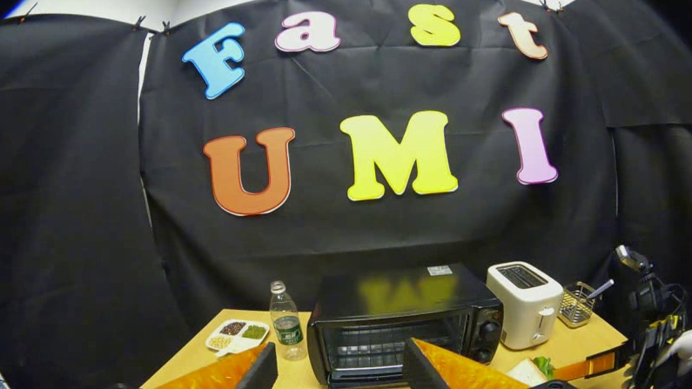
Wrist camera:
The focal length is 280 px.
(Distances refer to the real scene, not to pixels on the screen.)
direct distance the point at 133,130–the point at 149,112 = 0.102 meters
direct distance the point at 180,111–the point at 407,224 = 0.860 meters
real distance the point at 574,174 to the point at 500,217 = 0.363 meters
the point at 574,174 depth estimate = 0.722 meters
